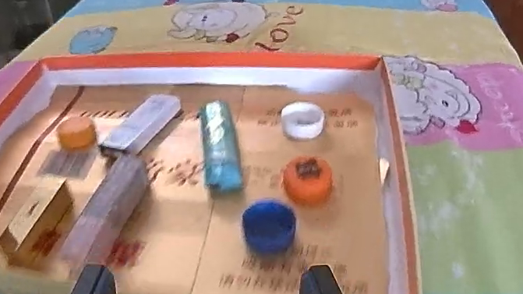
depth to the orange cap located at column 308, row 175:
28 centimetres
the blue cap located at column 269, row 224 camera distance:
26 centimetres
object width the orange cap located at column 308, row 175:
3 centimetres
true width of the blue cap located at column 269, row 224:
3 centimetres
